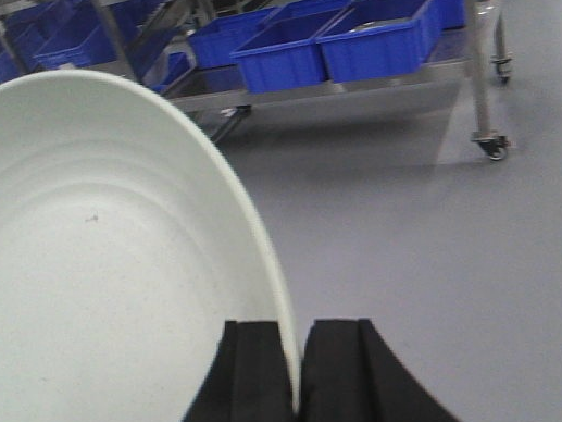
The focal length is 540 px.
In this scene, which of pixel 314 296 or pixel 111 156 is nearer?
pixel 111 156

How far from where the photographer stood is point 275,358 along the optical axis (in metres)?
0.107

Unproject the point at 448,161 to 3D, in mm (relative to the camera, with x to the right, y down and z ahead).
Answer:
(624, -185, 2005)

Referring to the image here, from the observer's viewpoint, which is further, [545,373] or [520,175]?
[520,175]

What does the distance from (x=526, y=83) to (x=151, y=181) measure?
7.997 feet

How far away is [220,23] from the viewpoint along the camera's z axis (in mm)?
2735

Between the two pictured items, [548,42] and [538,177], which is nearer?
[538,177]

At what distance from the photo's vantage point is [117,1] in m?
2.226

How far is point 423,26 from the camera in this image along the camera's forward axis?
1813mm

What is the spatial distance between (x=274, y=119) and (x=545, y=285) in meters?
1.774

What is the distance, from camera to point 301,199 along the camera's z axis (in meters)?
2.120

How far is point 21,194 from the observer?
0.214 meters

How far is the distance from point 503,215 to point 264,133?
140.7 centimetres

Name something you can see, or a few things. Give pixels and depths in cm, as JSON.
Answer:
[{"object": "pale green plate", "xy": [72, 283], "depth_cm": 20.2}]

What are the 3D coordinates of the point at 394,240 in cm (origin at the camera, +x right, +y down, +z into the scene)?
(36.4, 9.7, 173.3)

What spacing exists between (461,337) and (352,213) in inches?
27.17

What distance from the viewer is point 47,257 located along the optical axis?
0.207m

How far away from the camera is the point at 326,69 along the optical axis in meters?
1.996
